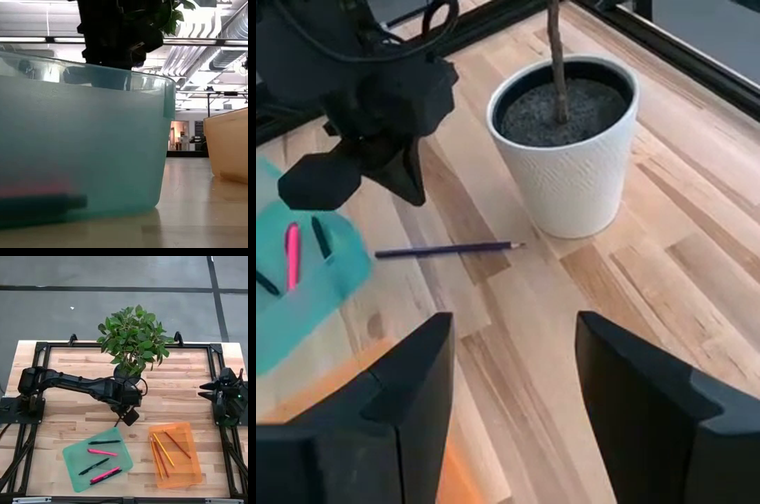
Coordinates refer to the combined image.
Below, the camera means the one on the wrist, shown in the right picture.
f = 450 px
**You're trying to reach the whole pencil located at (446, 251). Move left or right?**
left

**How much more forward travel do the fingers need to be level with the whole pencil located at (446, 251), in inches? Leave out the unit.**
14.9

